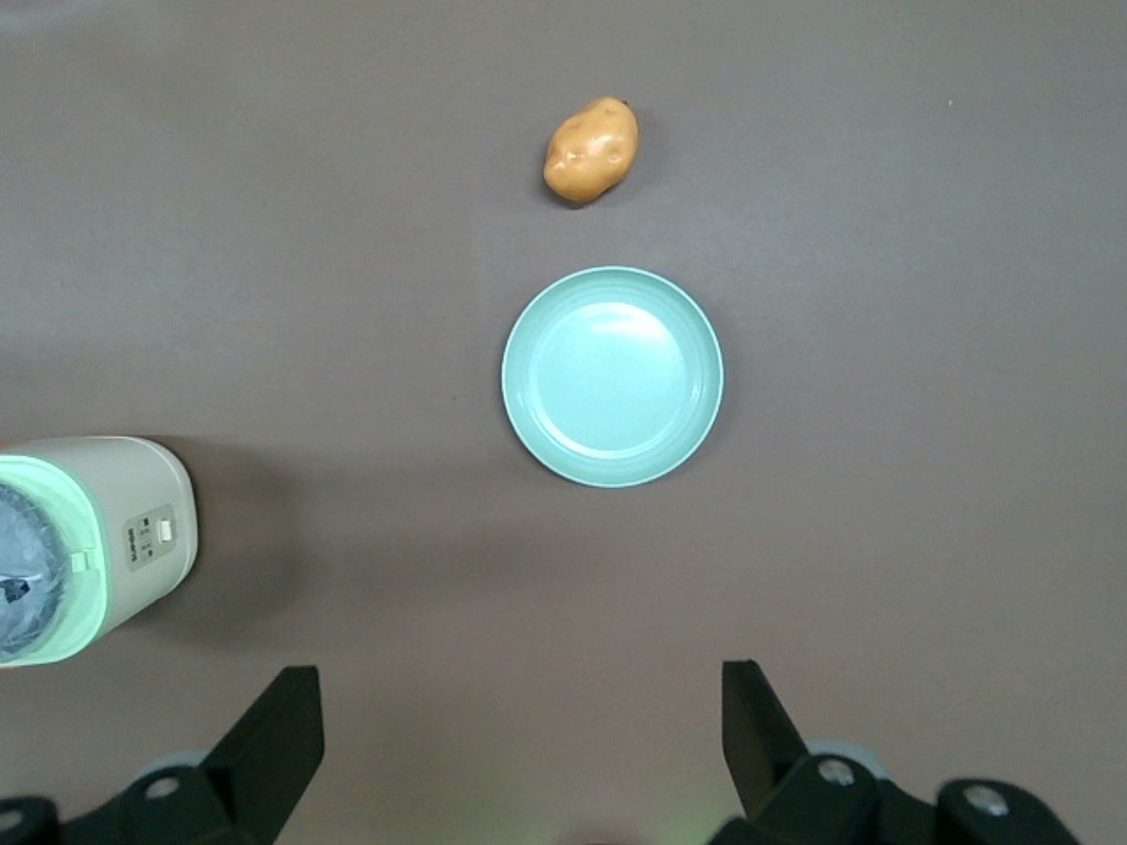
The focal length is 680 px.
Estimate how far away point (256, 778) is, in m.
0.11
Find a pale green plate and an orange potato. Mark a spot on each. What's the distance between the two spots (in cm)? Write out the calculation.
Pale green plate: at (615, 375), depth ~ 62.3 cm
Orange potato: at (589, 148), depth ~ 56.2 cm
Gap across the image ~ 18.6 cm
Depth gap = 62.3 - 56.2 = 6.1 cm
Total distance = sqrt(gap across the image**2 + depth gap**2) = sqrt(18.6**2 + 6.1**2) = 19.6 cm
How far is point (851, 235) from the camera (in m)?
0.61
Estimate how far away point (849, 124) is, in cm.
60.2
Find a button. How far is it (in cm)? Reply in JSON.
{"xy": [164, 527], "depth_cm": 58.5}
